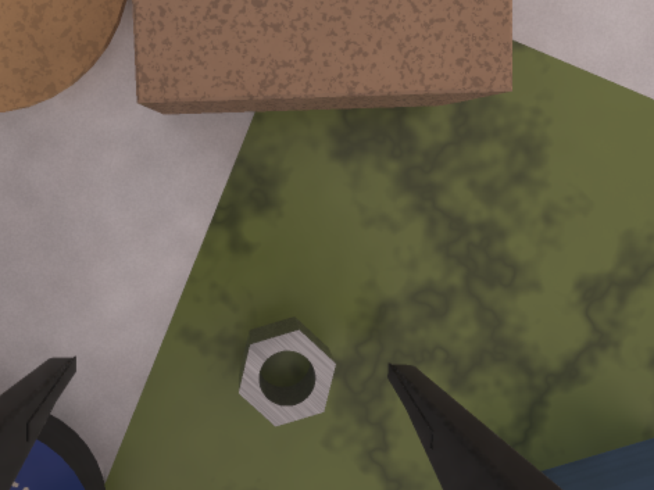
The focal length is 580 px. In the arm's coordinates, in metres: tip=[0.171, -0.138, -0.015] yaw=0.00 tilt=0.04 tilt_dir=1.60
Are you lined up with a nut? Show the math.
Nut: at (289, 396)
Going straight down, the gripper lands at: (233, 345)
Offset right in the picture: about 0.017 m
Offset up in the picture: about -0.013 m
Picture right, in the arm's axes = (cos(yaw), sin(yaw)) = (cos(0.00), sin(0.00)) = (1.000, 0.000)
Picture up, in the arm's axes = (-sin(yaw), cos(yaw)) = (0.000, 1.000)
Move = offset right * picture right + offset up * picture up = 0.017 * (1.000, 0.000) + (-0.013) * (0.000, 1.000) = (0.017, -0.013) m
Target = tip + move = (0.171, -0.138) + (0.017, -0.013) = (0.188, -0.151) m
Length of the move = sqrt(0.017^2 + (-0.013)^2) = 0.021 m
Lined up (within 0.02 m)? 0.021 >= 0.02, so no
